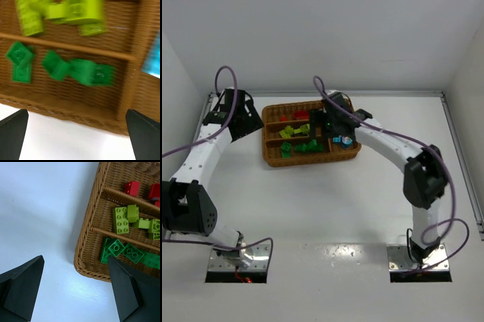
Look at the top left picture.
Q: if the hand moves 6 inches straight ahead, does it still fall short of the green legos @ (x=81, y=70)
Write 1 for yes and 0 for no.
A: 0
